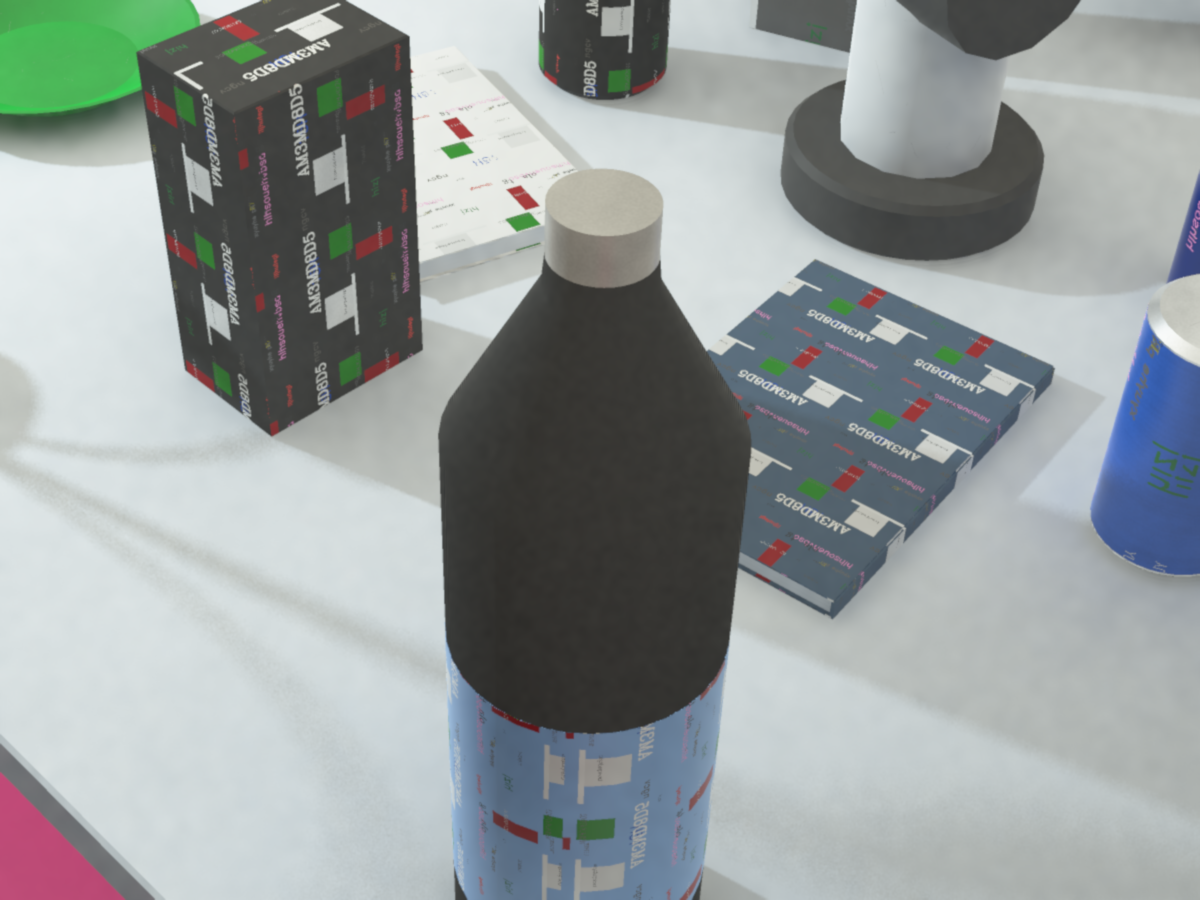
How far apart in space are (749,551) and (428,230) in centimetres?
27.6

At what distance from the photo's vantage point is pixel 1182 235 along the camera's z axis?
0.929m

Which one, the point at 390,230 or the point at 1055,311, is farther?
the point at 1055,311

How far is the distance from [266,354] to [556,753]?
342 millimetres

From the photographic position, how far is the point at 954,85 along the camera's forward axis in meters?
0.942

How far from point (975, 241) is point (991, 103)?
72 millimetres

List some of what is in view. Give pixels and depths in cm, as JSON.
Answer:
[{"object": "bottle", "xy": [589, 570], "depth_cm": 49.3}]

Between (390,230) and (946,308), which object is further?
(946,308)

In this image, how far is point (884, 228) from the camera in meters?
0.968

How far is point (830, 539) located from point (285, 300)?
0.263 metres

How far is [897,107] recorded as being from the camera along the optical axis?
3.133 feet

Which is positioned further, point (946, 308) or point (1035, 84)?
point (1035, 84)

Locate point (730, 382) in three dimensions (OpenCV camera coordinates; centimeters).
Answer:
(6.2, -3.2, 88.5)

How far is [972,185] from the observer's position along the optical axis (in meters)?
0.975

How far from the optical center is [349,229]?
0.830m

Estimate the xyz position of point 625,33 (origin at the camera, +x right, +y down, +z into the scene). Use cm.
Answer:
(1.5, -23.8, 105.9)

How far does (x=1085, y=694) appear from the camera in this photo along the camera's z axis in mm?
760

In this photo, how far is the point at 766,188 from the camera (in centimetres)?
102.9
